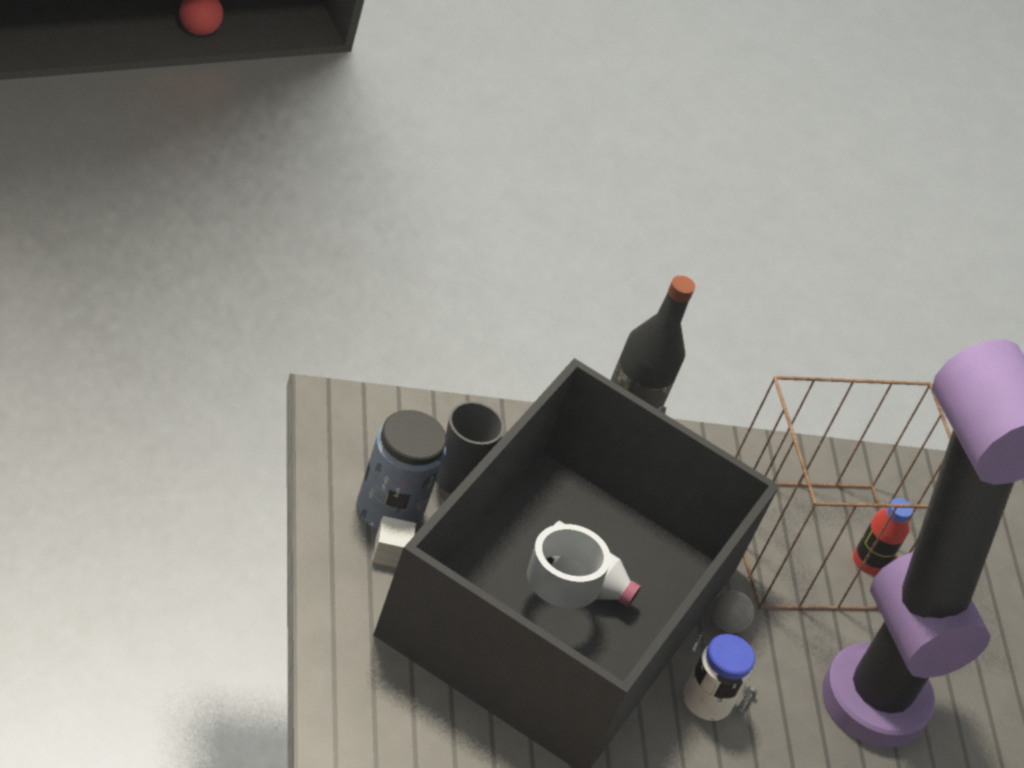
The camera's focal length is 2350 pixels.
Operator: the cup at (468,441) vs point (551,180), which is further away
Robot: point (551,180)
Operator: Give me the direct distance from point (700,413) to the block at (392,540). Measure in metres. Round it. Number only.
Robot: 1.4
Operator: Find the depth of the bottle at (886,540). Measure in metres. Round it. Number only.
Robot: 3.0
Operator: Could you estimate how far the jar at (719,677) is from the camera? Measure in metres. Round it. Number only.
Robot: 2.7
